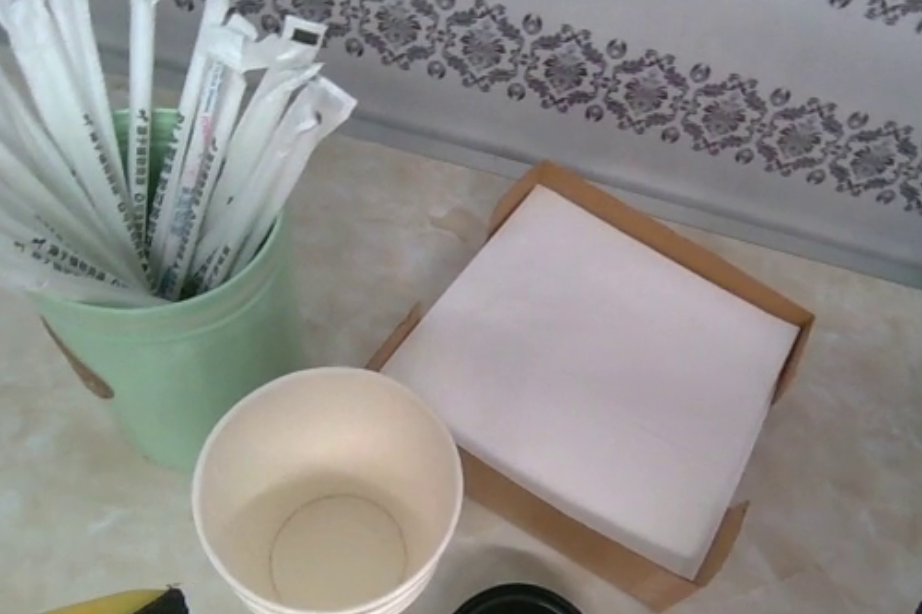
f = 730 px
### To bring the brown cup carrier at (x=96, y=384) to the white napkin at (x=583, y=362), is the motion to the right or to the left in the image?
A: right B: left
A

### Which horizontal direction does the white napkin at (x=583, y=362) take toward the paper cup at (x=329, y=476) in this image, right or left?
A: left B: right
A

### Which is it in the photo: is the white napkin at (x=583, y=362) up or down from the paper cup at (x=329, y=476)?
A: up B: down
A

